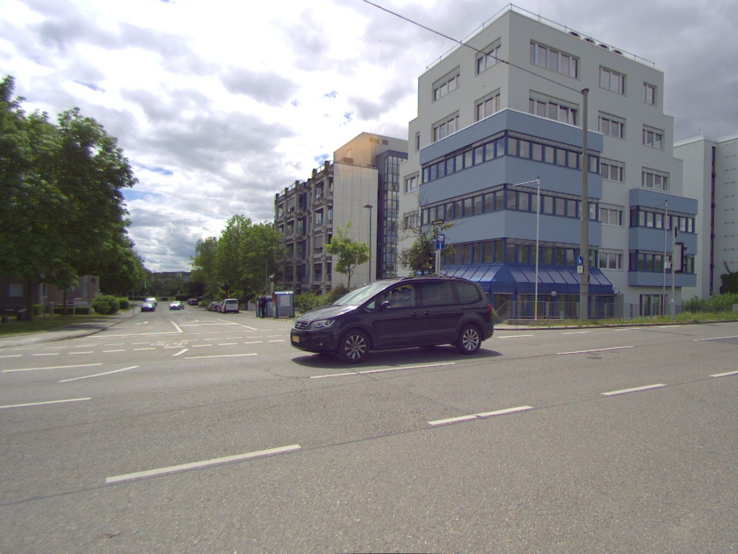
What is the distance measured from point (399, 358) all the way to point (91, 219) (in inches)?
800

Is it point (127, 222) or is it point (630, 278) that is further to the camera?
point (630, 278)

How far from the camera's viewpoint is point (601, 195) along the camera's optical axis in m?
37.3

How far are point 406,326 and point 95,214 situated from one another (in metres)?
19.7

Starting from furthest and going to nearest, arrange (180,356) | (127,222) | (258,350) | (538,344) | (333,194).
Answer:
(333,194), (127,222), (538,344), (258,350), (180,356)

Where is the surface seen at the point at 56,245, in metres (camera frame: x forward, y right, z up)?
(21.33, -14.07, 1.37)

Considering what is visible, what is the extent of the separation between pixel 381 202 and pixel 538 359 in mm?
54756

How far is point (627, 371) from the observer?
25.1ft

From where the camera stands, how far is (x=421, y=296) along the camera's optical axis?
1030cm

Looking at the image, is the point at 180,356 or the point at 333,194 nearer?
the point at 180,356

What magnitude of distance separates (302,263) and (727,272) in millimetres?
55565

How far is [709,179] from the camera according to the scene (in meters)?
53.0

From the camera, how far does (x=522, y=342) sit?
11.9 meters

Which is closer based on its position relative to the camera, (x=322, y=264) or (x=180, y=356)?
(x=180, y=356)

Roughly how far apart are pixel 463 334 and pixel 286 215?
2711 inches

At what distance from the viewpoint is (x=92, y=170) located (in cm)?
2325

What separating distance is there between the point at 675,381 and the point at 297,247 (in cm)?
6568

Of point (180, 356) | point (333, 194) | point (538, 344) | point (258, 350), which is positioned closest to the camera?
point (180, 356)

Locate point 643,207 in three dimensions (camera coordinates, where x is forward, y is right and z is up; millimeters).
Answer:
(38656, 24077, 5854)

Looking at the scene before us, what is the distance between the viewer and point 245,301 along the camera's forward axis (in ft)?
229

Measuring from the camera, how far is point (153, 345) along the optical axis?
1222 centimetres

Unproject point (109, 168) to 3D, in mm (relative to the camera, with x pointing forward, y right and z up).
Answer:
(24251, -13365, 5393)

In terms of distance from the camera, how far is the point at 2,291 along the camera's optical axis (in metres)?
42.2
